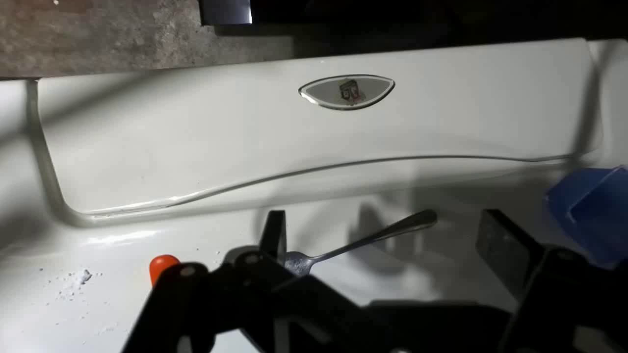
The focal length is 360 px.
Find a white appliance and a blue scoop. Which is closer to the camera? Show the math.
White appliance: pixel (205, 226), depth: about 31.3 cm
Blue scoop: pixel (589, 212), depth: about 35.9 cm
Comparison: 31.3 < 35.9
Answer: white appliance
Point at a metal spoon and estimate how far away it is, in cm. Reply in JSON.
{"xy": [364, 241], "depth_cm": 33.7}
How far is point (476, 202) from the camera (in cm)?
35.3
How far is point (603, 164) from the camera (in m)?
0.37
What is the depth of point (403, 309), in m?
0.10
